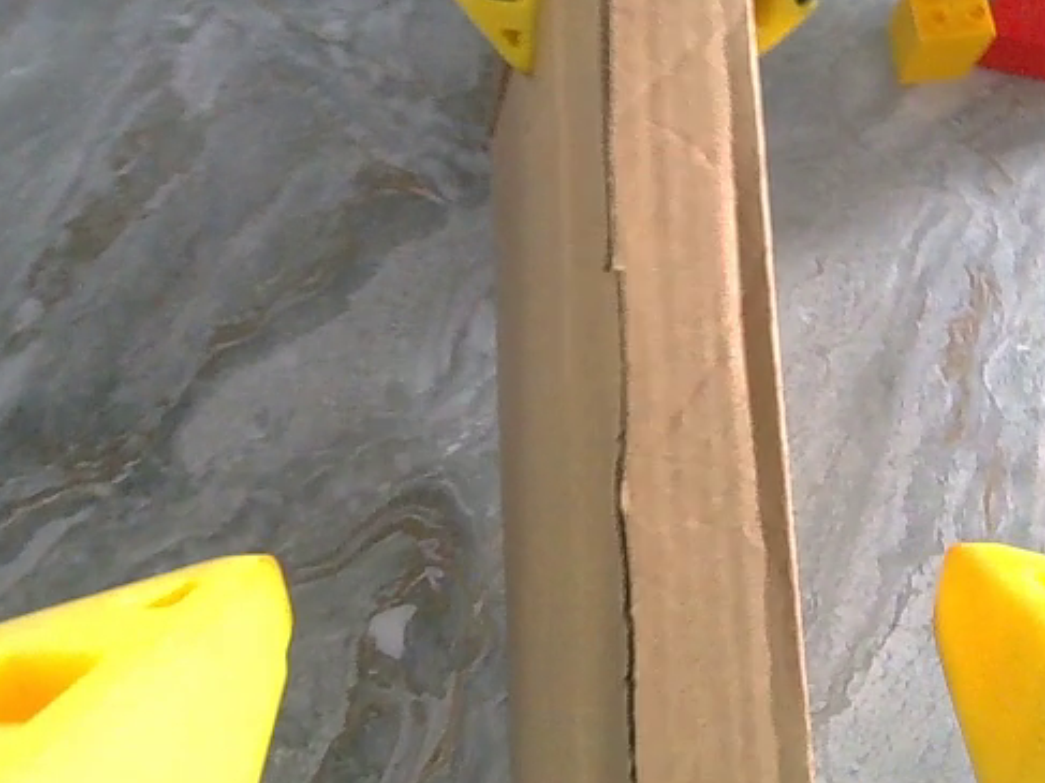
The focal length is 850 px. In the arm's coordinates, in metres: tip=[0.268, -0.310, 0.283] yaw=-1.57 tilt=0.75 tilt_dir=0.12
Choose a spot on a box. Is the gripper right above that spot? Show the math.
Box: at (638, 410)
Going straight down, the gripper lands at: (651, 574)
Error right in the image ≈ -0.002 m
Error up in the image ≈ 0.032 m
Image right, in the arm's axes = (cos(yaw), sin(yaw)) = (cos(-1.57), sin(-1.57)) = (0.001, -1.000)
Image up, in the arm's axes = (-sin(yaw), cos(yaw)) = (1.000, 0.001)
Move = error right × image right + error up × image up = -0.002 × (0.001, -1.000) + 0.032 × (1.000, 0.001) = (0.032, 0.002) m
New position = tip + move = (0.268, -0.310) + (0.032, 0.002) = (0.300, -0.308) m
Length of the move = √(0.032² + 0.002²) = 0.032 m
Lined up (within 0.02 m)? 0.032 ≥ 0.02, so no
